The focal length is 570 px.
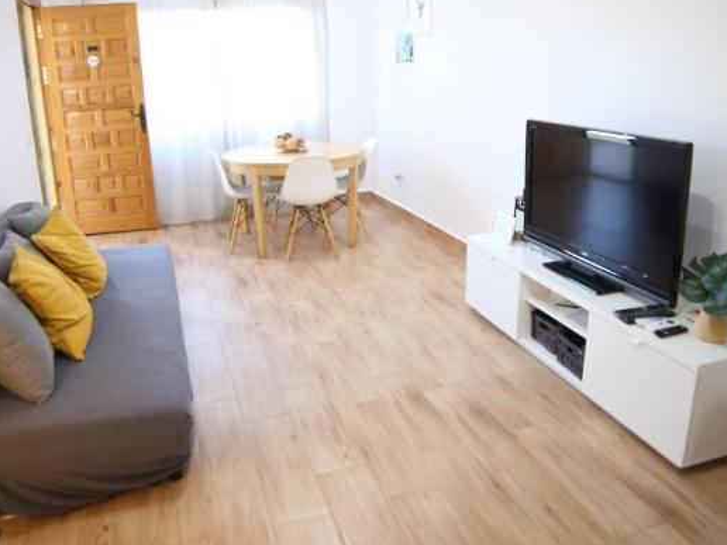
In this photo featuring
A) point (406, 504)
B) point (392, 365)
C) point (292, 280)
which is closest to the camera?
point (406, 504)

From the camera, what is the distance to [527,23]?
3.49m

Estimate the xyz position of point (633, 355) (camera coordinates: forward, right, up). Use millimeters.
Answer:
(2375, 1028, -304)

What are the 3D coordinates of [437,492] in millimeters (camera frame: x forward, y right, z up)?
(2160, 247, -766)

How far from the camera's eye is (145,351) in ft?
7.53

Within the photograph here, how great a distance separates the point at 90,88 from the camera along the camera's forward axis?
15.6ft

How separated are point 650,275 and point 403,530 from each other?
1425mm

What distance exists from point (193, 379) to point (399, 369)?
1.02 m

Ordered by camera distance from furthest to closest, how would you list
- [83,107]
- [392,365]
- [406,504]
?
[83,107], [392,365], [406,504]

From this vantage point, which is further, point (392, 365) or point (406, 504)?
point (392, 365)

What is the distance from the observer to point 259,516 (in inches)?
79.6

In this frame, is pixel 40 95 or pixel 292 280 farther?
pixel 40 95

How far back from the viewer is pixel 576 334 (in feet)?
9.20

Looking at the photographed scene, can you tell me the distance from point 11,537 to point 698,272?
8.45 ft

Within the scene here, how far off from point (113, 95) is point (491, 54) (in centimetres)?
327

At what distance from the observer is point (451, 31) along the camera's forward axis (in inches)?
170

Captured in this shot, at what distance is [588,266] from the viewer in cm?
283

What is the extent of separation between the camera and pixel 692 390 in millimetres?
2139

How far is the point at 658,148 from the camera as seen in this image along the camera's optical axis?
2.35m

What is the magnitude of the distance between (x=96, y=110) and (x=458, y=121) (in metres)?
3.18

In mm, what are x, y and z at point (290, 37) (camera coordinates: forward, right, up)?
(5385, -732, 2330)

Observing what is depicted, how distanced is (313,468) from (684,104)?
222 cm
